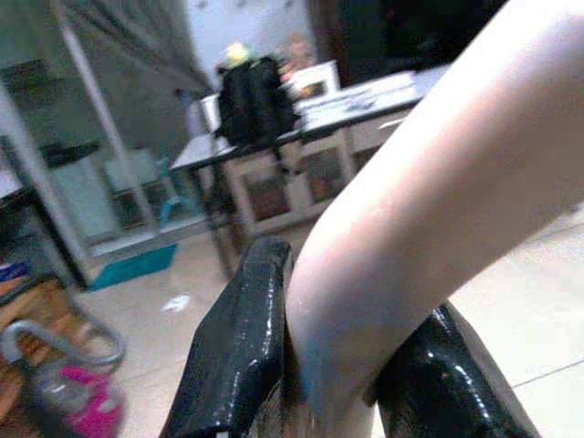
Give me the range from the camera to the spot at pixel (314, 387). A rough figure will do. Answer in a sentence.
Its depth is about 7cm.
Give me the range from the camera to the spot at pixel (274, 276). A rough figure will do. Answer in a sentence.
Its depth is about 7cm.
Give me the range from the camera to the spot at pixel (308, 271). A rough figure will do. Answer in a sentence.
Its depth is about 6cm.
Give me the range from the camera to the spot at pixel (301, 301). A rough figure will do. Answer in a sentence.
Its depth is about 6cm.
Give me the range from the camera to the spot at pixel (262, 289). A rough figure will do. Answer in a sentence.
Its depth is about 6cm.
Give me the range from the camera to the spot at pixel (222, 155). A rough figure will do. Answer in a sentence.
Its depth is about 126cm.
